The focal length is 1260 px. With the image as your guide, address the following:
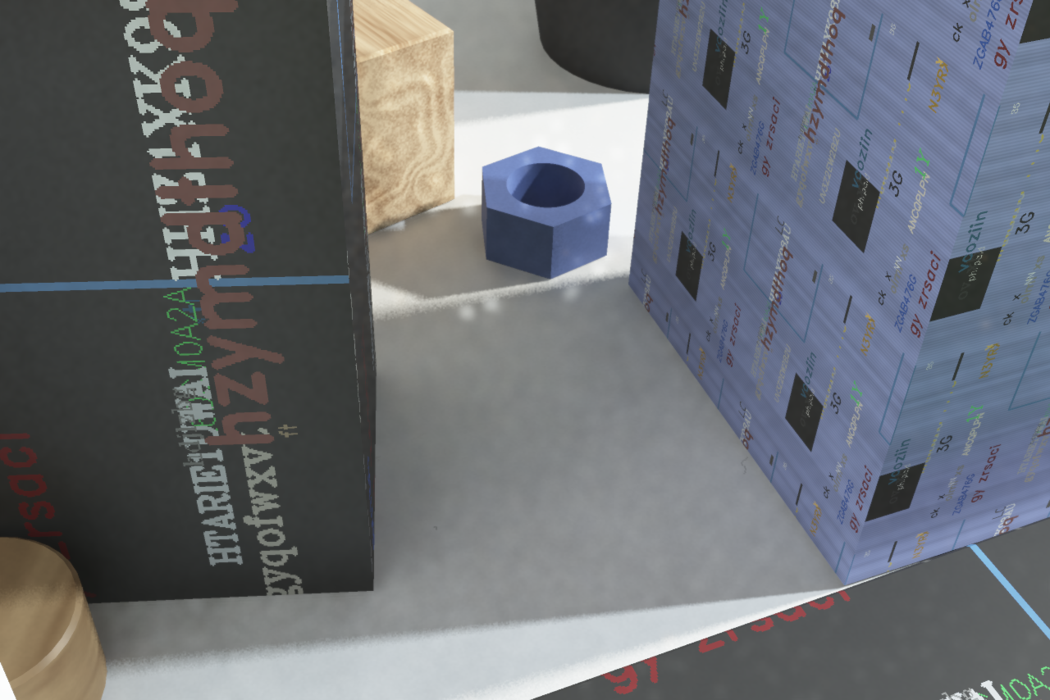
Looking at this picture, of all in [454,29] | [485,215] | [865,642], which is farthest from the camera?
[454,29]

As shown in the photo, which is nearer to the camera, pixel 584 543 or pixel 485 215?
pixel 584 543

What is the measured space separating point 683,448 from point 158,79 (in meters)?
0.15

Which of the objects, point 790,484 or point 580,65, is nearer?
point 790,484

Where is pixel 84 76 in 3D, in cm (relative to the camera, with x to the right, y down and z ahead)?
(-5.9, -3.7, 17.0)

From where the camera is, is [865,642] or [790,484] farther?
[790,484]

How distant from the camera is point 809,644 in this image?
197 mm

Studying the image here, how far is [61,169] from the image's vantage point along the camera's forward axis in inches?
7.05

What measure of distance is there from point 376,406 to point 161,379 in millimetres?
86

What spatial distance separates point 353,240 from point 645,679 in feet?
0.28

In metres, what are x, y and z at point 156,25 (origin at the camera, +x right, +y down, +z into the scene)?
(-0.049, -0.043, 0.166)

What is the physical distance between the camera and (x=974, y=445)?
238 mm

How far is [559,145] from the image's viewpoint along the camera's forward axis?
37.3 centimetres

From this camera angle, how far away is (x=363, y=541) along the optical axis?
239 mm

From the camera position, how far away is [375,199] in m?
0.33

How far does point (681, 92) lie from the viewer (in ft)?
0.89

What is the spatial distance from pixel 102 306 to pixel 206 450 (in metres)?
0.04

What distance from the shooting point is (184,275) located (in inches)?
7.61

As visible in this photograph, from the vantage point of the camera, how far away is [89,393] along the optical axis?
0.683 feet

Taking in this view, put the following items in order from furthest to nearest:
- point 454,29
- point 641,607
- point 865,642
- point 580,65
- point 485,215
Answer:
point 454,29 > point 580,65 > point 485,215 > point 641,607 > point 865,642

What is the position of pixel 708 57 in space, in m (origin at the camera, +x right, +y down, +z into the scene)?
(0.037, -0.060, 0.257)

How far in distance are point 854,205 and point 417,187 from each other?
5.81 inches

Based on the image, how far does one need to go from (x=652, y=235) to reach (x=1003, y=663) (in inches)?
5.45
